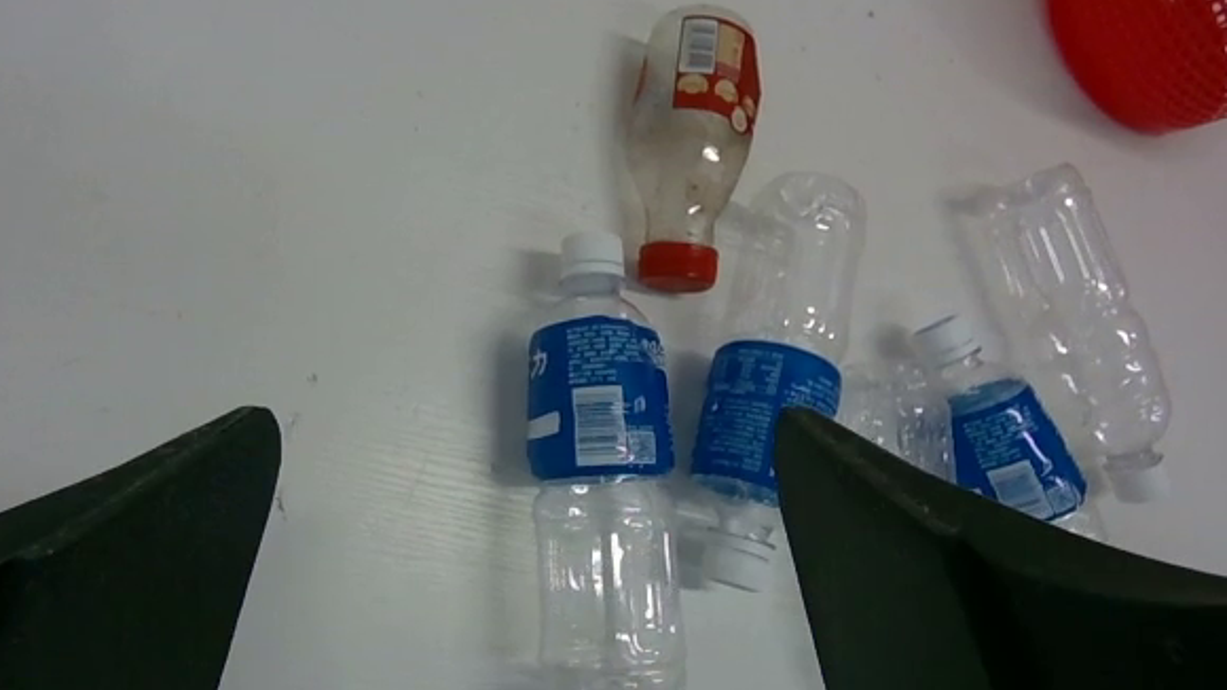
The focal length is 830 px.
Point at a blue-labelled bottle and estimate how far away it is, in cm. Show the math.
Position in the image: (783, 352)
Edges: (711, 366), (839, 392)
Size in the image = √((839 − 711)² + (392 − 366)²) = 131 px
True size ≈ 6.3 cm
Depth = focal length × true size ÷ size in the image = 830 × 6.3 ÷ 131 = 39.9 cm
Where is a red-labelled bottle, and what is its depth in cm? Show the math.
Position in the image: (699, 100)
Edges: (654, 289), (720, 9)
Size in the image = √((720 − 654)² + (289 − 9)²) = 288 px
True size ≈ 15.0 cm
Depth = focal length × true size ÷ size in the image = 830 × 15.0 ÷ 288 = 43.2 cm
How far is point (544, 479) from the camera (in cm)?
35.9
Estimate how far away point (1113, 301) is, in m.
0.504
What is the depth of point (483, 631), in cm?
36.8
